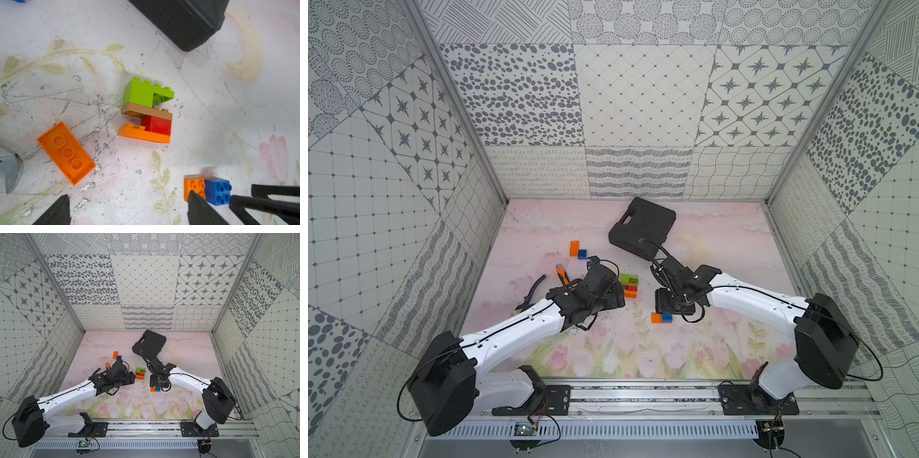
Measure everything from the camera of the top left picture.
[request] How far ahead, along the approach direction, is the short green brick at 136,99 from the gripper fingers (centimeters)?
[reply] 11.0
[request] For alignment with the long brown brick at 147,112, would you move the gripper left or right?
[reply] right
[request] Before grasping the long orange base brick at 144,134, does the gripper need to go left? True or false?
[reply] False.
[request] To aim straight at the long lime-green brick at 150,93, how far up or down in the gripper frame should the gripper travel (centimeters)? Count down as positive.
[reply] -3.3
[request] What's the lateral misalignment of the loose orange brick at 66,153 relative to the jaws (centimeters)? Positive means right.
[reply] -7.1
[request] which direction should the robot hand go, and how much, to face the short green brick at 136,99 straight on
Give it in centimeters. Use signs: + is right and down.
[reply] [0.8, -2.8]
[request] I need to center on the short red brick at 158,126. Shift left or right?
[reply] right
